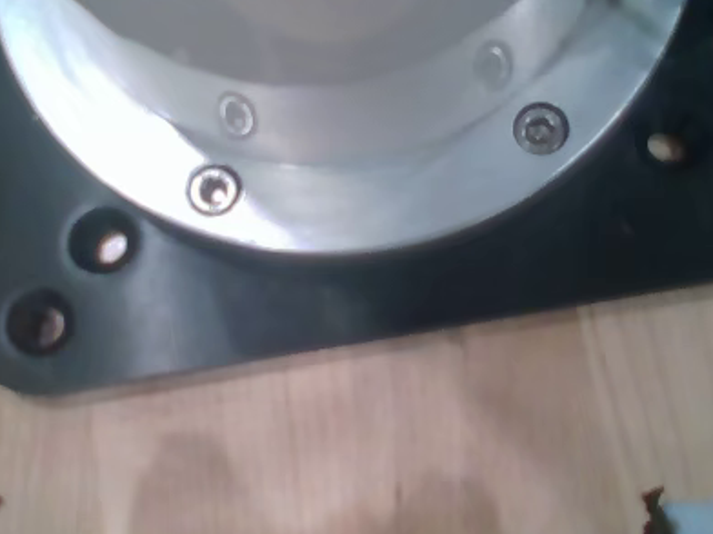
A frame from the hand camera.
Tell me the distance between the surface at column 628, row 137 and the surface at column 644, row 480. A rough figure will do. Answer in a sentence.
Answer:
I get 6 cm.
If I'm looking through this camera, how far away is the surface at column 628, row 137? A rough figure will do. Tell me briefly.
Answer:
Close to 19 cm.
What distance is the surface at column 506, row 384 from the camera at? A rough figure will do. Answer in a sentence.
Answer:
The surface at column 506, row 384 sits about 19 cm away.
From the camera's viewpoint, is the surface at column 251, row 9 closer in than the surface at column 281, row 318? True or false?
Answer:
True.
Depth of the surface at column 692, row 207 from the viewer? A rough figure will do. Tell me briefly.
Answer:
19 cm from the camera.
How much distance separates the camera from the surface at column 644, row 480? A rough figure will do. Tell me briefly.
Answer:
Around 18 cm.
